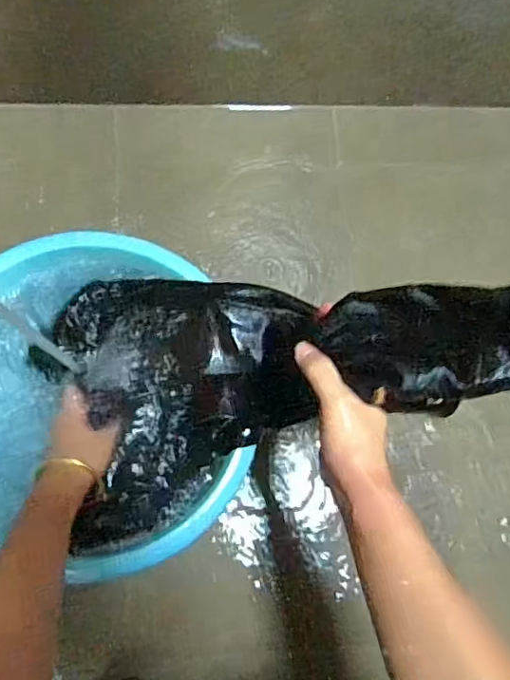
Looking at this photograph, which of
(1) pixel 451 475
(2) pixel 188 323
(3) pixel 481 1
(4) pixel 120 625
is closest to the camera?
(2) pixel 188 323

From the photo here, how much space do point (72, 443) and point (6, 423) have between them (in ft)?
0.349

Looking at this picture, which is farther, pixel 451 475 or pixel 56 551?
pixel 451 475

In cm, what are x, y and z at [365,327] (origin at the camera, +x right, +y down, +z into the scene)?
(8.2, -0.9, 44.2)

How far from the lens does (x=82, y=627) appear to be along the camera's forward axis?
0.615 metres

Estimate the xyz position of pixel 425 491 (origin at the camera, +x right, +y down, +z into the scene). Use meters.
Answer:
(0.203, 0.183, 0.702)

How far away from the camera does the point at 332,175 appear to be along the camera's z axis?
2.641ft

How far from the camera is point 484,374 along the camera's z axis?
40.4cm

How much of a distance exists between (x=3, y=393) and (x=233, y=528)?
0.309 metres

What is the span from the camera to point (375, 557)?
0.408 meters

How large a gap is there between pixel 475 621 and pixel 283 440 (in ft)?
1.099

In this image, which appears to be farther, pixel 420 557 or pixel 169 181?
pixel 169 181

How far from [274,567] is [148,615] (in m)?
0.157

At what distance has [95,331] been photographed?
59.3 centimetres

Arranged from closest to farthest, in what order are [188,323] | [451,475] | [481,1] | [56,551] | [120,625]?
[56,551], [188,323], [120,625], [451,475], [481,1]

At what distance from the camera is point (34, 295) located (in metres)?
0.601

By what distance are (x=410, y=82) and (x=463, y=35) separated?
0.278 feet

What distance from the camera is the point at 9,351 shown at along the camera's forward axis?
2.001ft

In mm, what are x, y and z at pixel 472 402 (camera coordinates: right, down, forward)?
(270, 79, 737)

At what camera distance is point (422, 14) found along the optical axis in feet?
2.648

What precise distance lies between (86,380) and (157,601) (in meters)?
0.277

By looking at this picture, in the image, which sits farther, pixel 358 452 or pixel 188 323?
pixel 188 323

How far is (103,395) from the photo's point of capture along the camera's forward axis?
570 millimetres
